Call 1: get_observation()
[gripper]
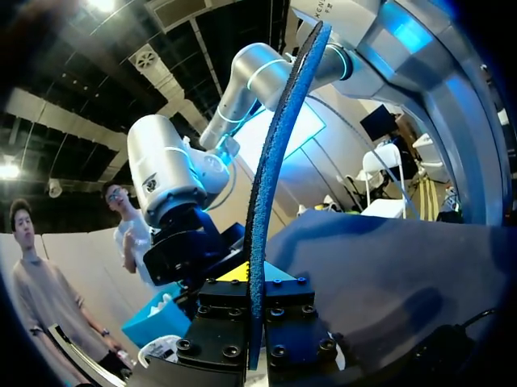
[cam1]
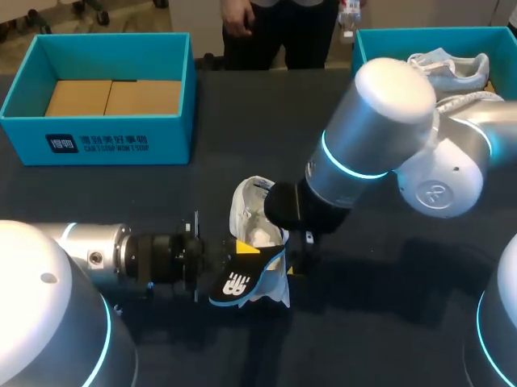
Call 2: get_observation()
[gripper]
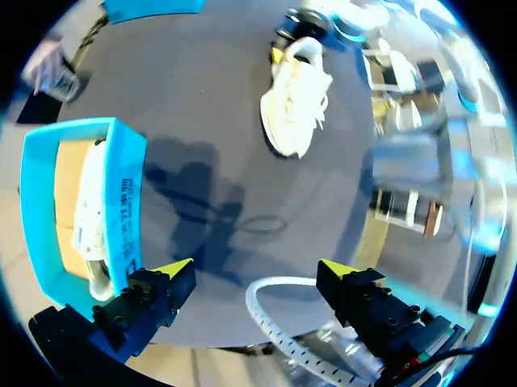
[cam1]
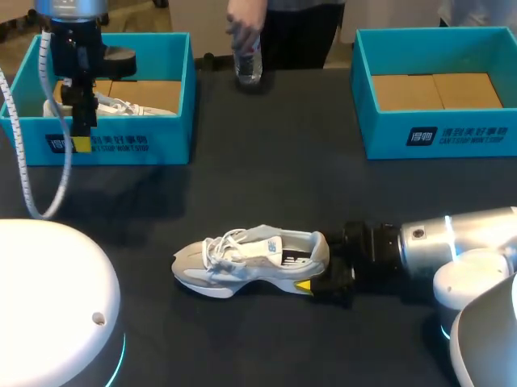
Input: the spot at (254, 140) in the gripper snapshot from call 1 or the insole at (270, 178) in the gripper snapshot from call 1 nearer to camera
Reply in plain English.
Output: The insole at (270, 178) in the gripper snapshot from call 1 is closer.
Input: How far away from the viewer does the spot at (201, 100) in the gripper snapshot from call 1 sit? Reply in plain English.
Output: Its depth is about 13.6 ft.
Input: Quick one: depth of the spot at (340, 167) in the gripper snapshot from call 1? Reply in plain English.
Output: 7.0 ft.
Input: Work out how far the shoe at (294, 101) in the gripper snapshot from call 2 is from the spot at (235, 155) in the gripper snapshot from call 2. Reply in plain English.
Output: I get 0.5 ft.
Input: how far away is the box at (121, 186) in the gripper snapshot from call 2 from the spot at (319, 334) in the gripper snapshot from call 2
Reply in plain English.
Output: They're about 7.7 ft apart.
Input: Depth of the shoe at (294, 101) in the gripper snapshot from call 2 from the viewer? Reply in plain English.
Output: Approximately 0.9 ft.
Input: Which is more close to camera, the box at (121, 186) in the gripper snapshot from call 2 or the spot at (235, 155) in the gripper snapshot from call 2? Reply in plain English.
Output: The box at (121, 186) in the gripper snapshot from call 2, by the look of it.
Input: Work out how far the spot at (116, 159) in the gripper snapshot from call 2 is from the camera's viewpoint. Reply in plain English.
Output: Roughly 0.5 ft from the viewpoint.
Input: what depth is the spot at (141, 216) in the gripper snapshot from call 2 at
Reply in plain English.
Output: I'd say 0.9 ft.
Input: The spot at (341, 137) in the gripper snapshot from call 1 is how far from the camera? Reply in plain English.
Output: Depth: 6.9 ft.
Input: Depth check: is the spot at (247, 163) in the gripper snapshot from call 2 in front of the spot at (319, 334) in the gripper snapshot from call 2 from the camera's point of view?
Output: yep
